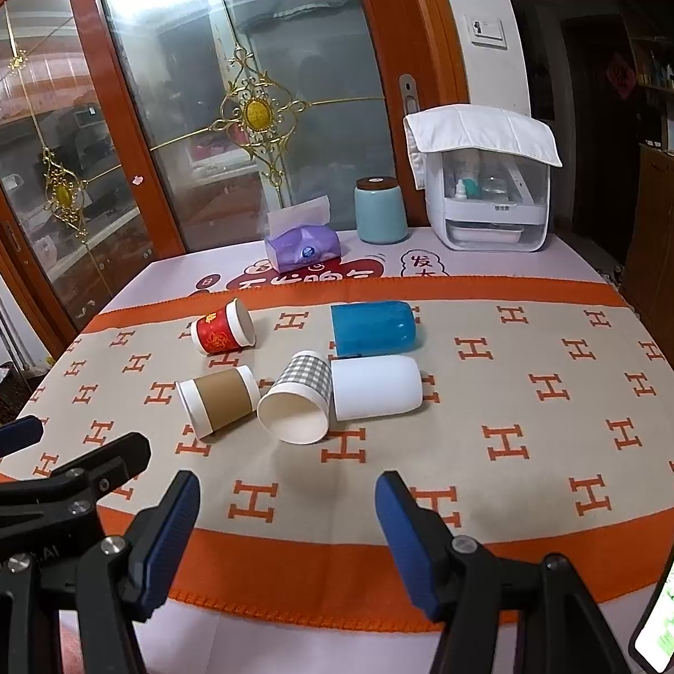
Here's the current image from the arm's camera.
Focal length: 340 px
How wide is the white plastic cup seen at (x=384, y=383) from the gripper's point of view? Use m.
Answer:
Roughly 0.061 m.
